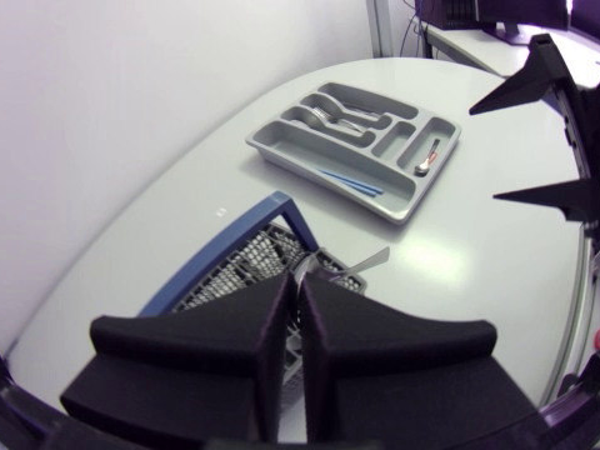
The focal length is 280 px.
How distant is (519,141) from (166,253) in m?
0.769

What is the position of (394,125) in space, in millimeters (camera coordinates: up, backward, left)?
(189, -502, -184)

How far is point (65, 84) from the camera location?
1.239 feet

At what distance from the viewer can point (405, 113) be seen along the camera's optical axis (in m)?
0.548

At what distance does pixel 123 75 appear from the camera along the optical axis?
47.6 cm

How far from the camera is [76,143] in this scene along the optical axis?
460 mm

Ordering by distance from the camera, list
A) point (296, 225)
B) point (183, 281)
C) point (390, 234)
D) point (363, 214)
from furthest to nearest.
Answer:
point (363, 214), point (390, 234), point (296, 225), point (183, 281)

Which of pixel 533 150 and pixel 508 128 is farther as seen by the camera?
pixel 508 128

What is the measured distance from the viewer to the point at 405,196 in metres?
0.446

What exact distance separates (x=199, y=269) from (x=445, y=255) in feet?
1.107

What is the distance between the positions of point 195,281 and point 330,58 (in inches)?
42.33

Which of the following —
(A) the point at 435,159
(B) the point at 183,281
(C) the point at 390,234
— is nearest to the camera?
(B) the point at 183,281

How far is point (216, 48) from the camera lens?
0.622 meters

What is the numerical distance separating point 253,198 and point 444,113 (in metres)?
0.479

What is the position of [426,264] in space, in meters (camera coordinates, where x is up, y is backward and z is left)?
(-0.058, -0.373, -0.180)

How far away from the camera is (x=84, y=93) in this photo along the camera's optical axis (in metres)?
0.423

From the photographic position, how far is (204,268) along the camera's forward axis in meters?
0.185

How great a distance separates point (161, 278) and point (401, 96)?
0.689m

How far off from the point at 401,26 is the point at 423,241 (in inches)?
54.63

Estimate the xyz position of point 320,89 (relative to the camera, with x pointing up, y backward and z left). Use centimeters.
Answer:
(33.0, -63.6, -5.2)

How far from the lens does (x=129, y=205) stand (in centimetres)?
63.5

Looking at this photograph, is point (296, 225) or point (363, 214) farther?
point (363, 214)
